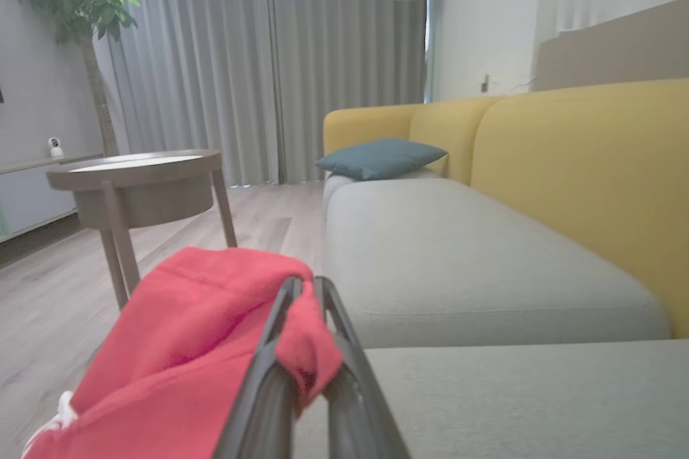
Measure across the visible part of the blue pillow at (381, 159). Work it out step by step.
Real size ≈ 54.8 cm
Edge pixels: (328, 170), (439, 148)
Size in pixels = √((439 - 328)² + (170 - 148)²) = 113 px
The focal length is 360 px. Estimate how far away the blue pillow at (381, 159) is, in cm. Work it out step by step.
Distance from the camera = focal length · real size / size in pixels = 360 · 54.8 / 113 = 174.6 cm
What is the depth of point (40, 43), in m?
2.55
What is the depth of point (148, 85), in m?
3.51
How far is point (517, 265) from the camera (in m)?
0.65
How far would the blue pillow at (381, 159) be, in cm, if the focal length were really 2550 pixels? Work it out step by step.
Distance from the camera = focal length · real size / size in pixels = 2550 · 54.8 / 113 = 1236.6 cm
